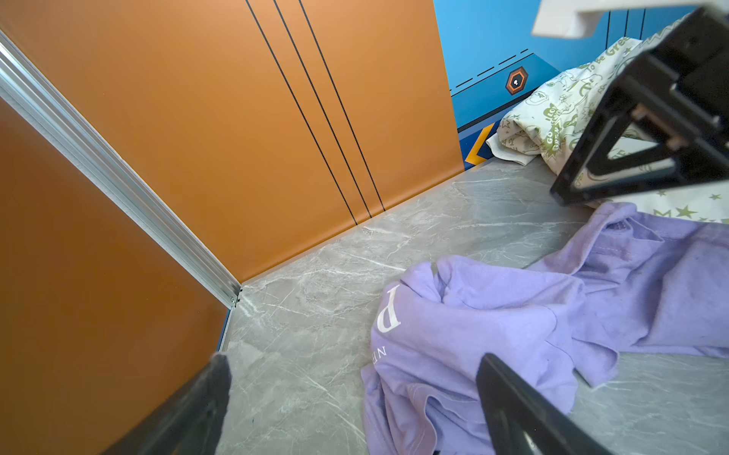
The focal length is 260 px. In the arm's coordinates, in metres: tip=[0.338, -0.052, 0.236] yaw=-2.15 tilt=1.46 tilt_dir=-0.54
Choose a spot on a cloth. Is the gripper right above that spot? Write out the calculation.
Cloth: pixel (628, 289)
Spot straight below the gripper: below the picture
Error right in the picture ≈ 0.215 m
Error up in the picture ≈ 0.123 m
Picture right, in the arm's axes = (cos(yaw), sin(yaw)) = (cos(-2.15), sin(-2.15)) = (-0.547, -0.837)
Picture up, in the arm's axes = (-sin(yaw), cos(yaw)) = (0.837, -0.547)
Move = error right × picture right + error up × picture up = 0.215 × (-0.547, -0.837) + 0.123 × (0.837, -0.547) = (-0.015, -0.247) m
New position = tip + move = (0.338, -0.052) + (-0.015, -0.247) = (0.323, -0.299) m
Length of the move = √((-0.015)² + (-0.247)²) = 0.247 m
Lined up (within 0.02 m)? 0.247 ≥ 0.02, so no
